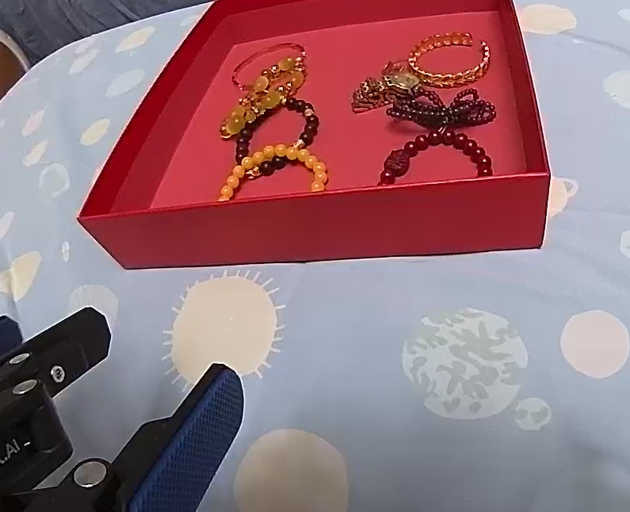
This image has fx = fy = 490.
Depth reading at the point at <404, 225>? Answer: roughly 21 centimetres
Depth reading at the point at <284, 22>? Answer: roughly 39 centimetres
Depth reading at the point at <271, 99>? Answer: roughly 32 centimetres
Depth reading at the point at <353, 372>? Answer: roughly 21 centimetres
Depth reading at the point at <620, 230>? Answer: roughly 20 centimetres
